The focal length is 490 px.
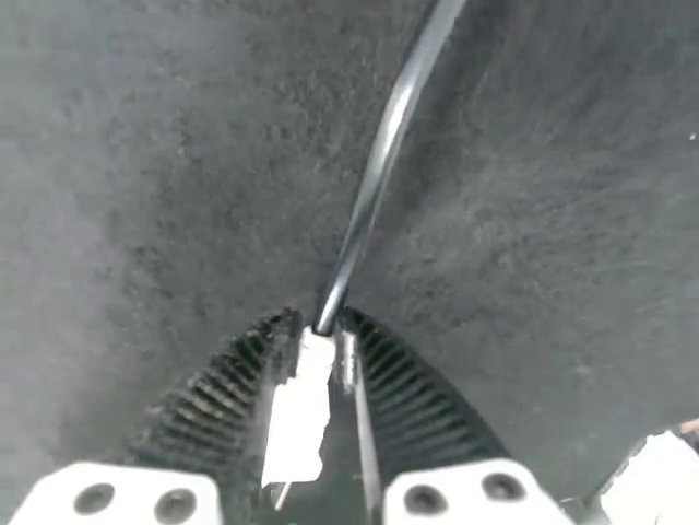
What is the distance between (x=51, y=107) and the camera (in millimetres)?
117

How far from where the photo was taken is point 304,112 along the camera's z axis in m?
0.123

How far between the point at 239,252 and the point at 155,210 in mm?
25

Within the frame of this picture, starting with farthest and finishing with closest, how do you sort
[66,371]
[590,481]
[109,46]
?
[590,481] → [66,371] → [109,46]

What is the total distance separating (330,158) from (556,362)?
0.121 metres

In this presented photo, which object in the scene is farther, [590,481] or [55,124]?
[590,481]

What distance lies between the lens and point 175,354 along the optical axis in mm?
165

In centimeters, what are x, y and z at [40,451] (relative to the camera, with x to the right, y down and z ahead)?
(-11.3, 7.3, 18.5)

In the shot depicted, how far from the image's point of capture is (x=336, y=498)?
22.1 cm

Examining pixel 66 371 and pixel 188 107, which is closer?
pixel 188 107

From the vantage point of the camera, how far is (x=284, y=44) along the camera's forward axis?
11.4 cm

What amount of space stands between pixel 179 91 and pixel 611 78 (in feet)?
0.352

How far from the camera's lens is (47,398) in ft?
0.557

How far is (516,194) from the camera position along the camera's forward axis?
0.143 meters

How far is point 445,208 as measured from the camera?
0.144 m

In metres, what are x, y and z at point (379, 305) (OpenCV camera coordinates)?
(0.012, 0.016, 0.162)
